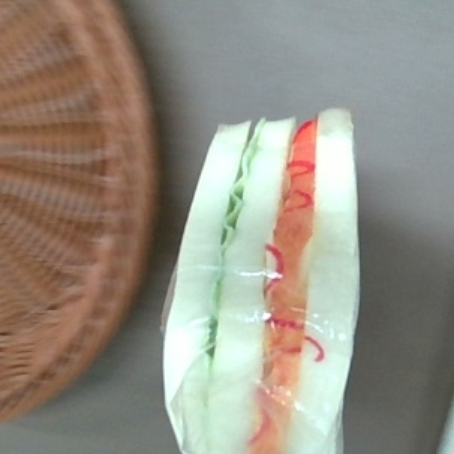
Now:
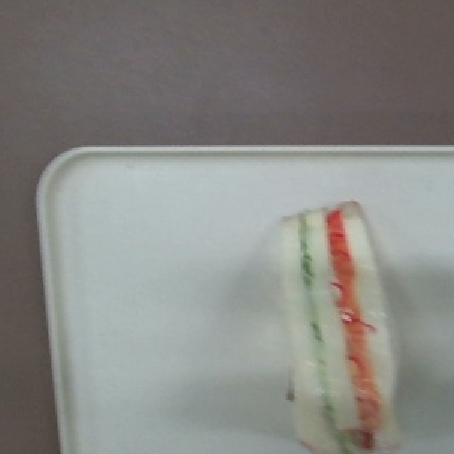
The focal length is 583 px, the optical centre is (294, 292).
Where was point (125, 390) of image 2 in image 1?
out of view
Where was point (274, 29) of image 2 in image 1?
out of view
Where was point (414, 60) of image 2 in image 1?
out of view
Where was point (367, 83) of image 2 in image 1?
out of view
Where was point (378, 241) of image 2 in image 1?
out of view
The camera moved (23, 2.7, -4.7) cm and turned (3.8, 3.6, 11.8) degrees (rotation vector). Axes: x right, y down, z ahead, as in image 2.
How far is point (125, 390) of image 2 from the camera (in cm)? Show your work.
In image 1: out of view, so can't triangulate
Depth by eye ≈ 37.7 cm
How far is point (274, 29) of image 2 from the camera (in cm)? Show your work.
In image 1: out of view, so can't triangulate
Depth by eye ≈ 33.0 cm
